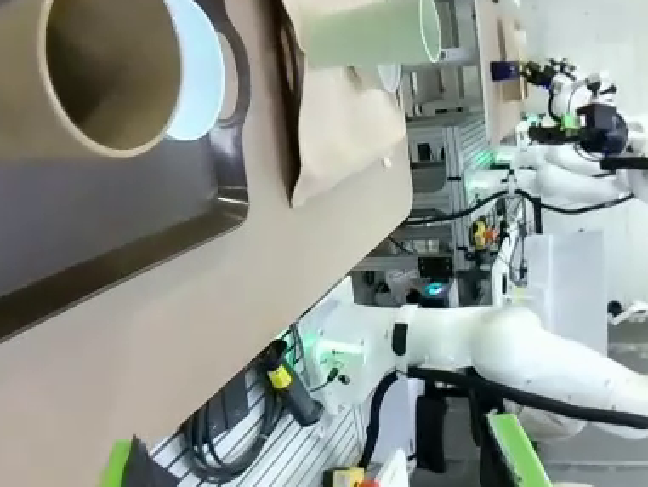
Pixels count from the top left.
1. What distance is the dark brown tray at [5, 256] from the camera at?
14.4 inches.
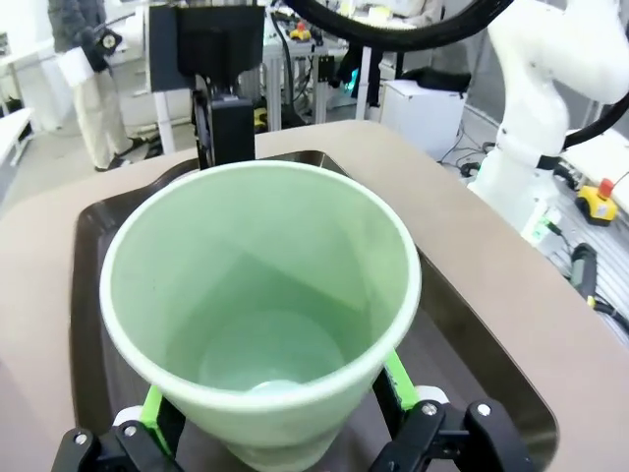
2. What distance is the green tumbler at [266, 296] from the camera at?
6.0 inches.
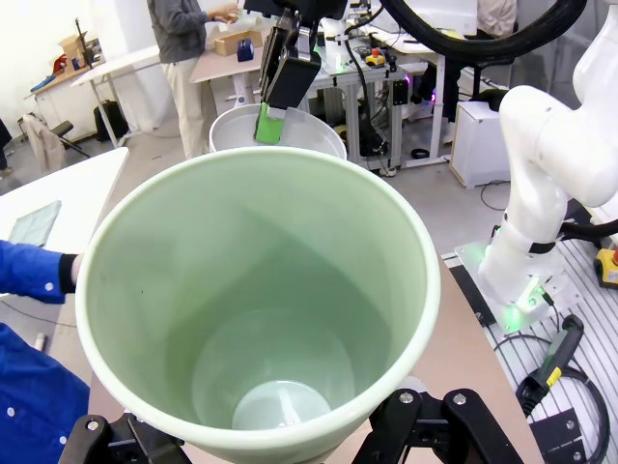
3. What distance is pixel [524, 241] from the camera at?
20.4 inches.
